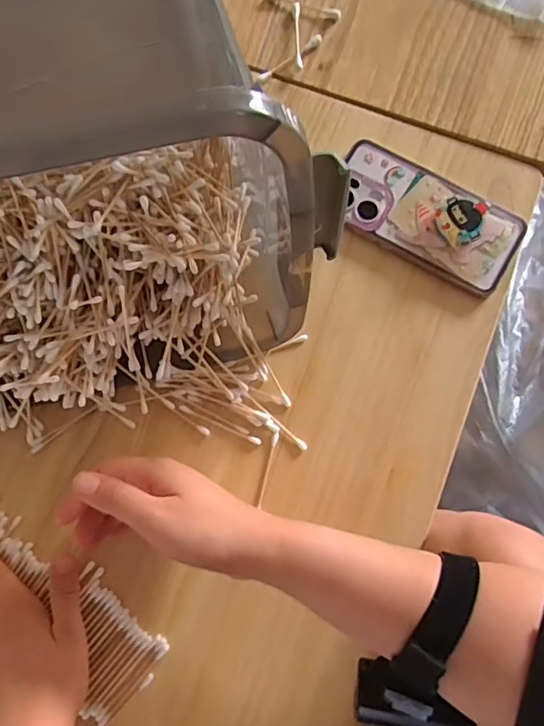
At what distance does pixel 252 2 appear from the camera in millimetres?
517

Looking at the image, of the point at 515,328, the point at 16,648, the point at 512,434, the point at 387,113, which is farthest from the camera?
the point at 515,328

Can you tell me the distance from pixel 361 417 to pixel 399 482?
0.058 metres

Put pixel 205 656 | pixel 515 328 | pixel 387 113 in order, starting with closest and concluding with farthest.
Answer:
1. pixel 205 656
2. pixel 387 113
3. pixel 515 328

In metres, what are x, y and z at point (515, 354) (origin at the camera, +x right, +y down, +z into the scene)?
(0.356, -0.012, 0.773)

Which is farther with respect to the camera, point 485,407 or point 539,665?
point 485,407

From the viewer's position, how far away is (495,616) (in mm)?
270

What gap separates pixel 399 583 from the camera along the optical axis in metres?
0.286

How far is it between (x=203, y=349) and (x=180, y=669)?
241mm

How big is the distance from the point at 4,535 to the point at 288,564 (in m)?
0.240

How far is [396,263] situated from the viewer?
0.450 meters

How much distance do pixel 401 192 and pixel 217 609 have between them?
1.218ft

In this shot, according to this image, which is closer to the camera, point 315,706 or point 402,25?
point 315,706

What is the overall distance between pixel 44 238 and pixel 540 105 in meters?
0.439

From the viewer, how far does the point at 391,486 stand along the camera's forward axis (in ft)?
1.347

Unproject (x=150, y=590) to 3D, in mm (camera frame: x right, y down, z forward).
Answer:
(-93, 173, 397)

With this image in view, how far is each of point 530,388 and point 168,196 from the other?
598 millimetres

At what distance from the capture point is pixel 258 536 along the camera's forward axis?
1.011ft

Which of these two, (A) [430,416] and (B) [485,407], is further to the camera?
(B) [485,407]

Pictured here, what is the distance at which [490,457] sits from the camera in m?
0.706

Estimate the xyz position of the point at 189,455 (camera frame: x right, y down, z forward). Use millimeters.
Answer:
(-66, 74, 419)

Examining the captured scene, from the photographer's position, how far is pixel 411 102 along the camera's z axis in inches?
19.20

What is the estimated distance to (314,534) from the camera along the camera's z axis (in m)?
0.311
